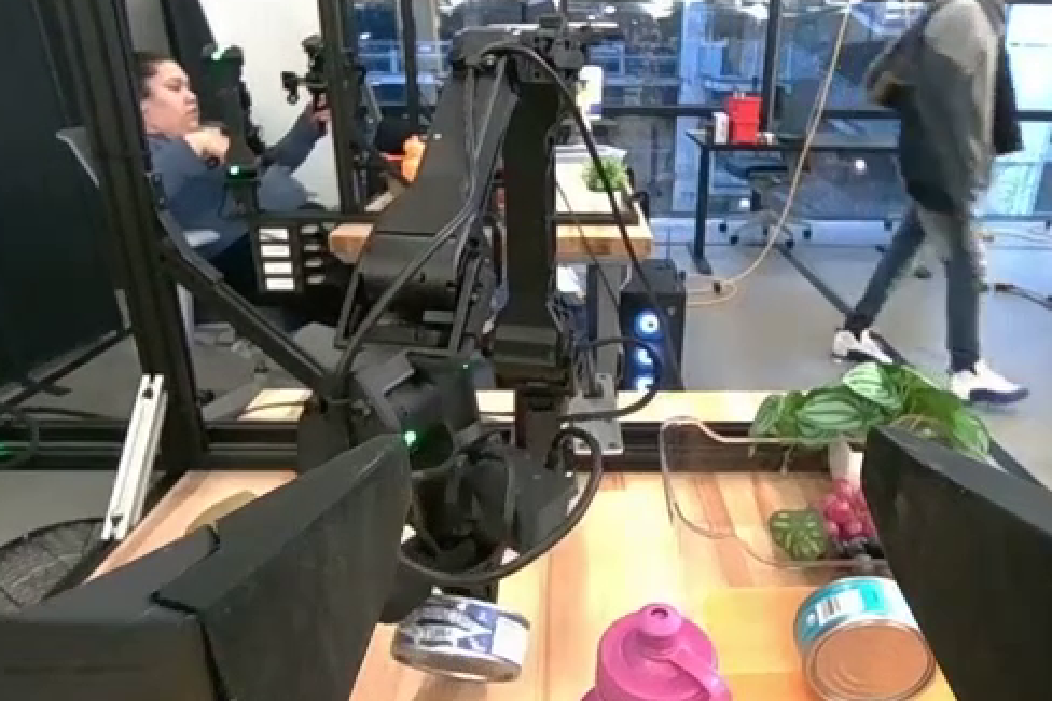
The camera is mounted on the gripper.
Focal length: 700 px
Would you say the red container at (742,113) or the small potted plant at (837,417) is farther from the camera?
The red container
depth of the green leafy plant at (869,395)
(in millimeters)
612 mm
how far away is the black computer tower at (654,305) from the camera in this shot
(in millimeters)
2231 mm
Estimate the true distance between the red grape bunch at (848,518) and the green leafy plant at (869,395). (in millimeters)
111 mm
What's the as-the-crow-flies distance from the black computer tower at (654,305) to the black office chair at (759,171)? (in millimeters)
2571 mm
